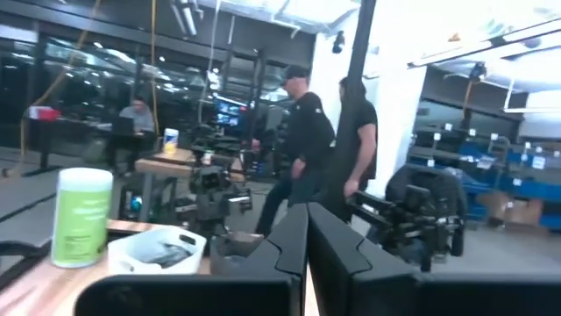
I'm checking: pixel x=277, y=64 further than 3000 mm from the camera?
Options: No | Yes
Yes
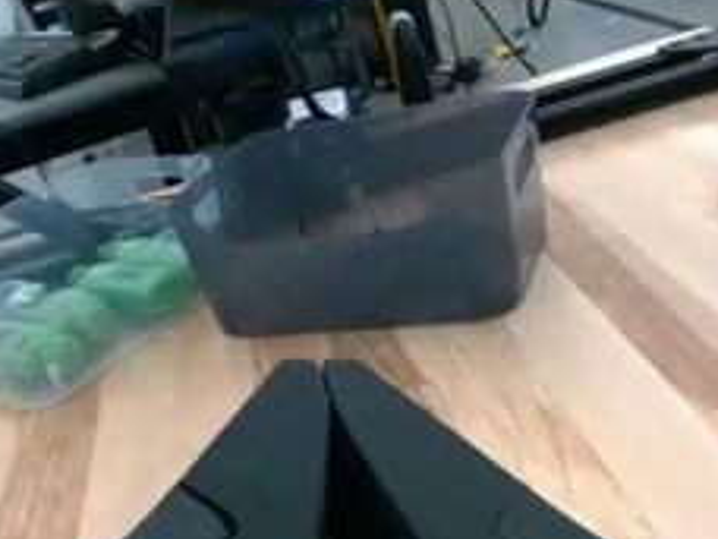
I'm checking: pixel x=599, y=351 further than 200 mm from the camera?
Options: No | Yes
Yes
